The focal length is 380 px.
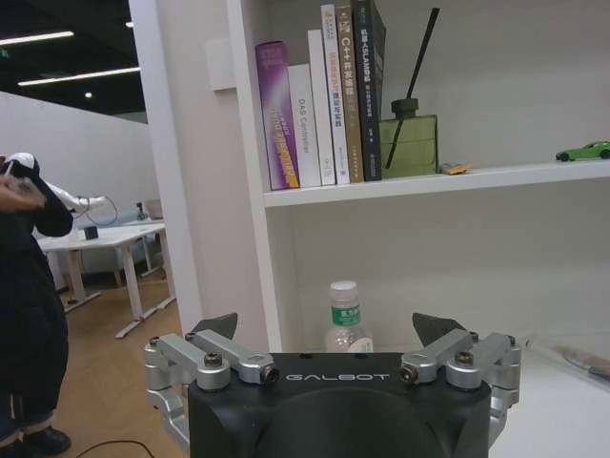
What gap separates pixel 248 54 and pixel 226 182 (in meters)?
0.308

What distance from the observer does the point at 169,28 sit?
698mm

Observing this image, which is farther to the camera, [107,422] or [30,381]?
[107,422]

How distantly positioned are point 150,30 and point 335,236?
0.518m

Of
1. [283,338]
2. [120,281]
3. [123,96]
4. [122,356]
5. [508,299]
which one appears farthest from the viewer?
[123,96]

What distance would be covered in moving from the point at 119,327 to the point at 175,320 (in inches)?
17.99

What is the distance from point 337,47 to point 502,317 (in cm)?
58.6

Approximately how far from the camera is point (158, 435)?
1.700 m

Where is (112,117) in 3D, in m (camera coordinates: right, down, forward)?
(-2.481, -1.488, 4.787)

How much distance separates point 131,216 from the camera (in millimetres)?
4283

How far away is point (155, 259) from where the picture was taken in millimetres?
4762

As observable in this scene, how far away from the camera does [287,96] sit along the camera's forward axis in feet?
1.707

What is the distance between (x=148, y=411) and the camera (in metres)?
1.876

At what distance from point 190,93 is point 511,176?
57.5 centimetres

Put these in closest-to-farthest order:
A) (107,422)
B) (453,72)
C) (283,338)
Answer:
1. (283,338)
2. (453,72)
3. (107,422)

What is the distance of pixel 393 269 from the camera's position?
0.734m

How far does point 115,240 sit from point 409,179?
298.8 centimetres

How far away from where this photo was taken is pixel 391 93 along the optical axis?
67.7 centimetres

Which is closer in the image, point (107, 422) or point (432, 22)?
point (432, 22)

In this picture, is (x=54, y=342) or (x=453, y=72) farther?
(x=54, y=342)

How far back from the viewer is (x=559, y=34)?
636mm

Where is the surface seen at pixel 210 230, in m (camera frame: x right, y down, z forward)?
(-0.195, -0.007, 0.761)

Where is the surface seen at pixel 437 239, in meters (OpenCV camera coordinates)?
(0.250, 0.012, 0.716)
